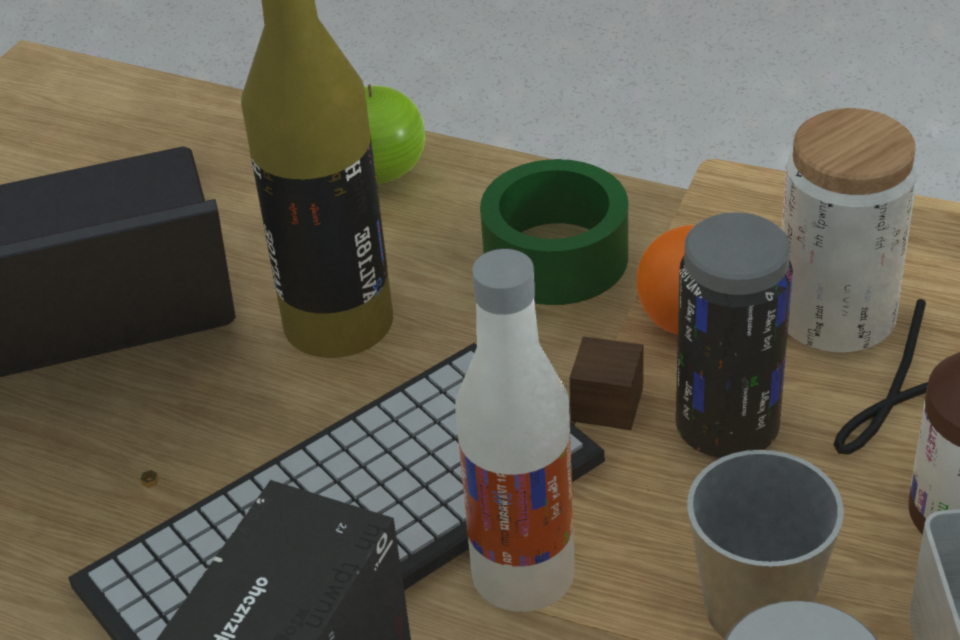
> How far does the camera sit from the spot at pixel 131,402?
1.107 m
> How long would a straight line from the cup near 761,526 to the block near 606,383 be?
0.142 m
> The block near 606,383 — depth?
1.037 m
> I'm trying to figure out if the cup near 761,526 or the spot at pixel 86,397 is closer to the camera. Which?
the cup near 761,526
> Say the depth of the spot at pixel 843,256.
1.039 m
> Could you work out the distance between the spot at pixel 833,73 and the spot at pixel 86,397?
1.577 m
